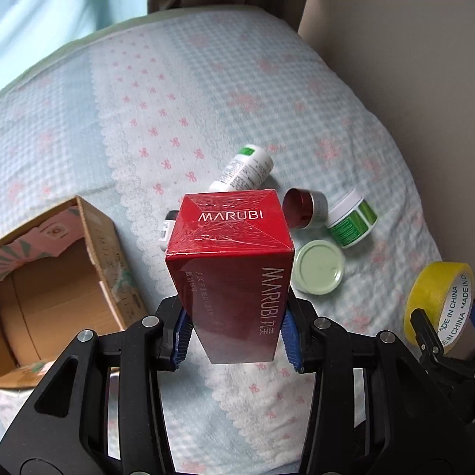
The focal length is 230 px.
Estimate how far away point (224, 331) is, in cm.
9.6
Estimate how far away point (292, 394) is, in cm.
24.8
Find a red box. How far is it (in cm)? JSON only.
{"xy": [230, 253], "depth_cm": 6.7}
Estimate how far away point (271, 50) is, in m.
0.378
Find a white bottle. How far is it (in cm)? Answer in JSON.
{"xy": [248, 170], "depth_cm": 26.5}
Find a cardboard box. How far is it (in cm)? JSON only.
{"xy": [73, 292], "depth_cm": 23.6}
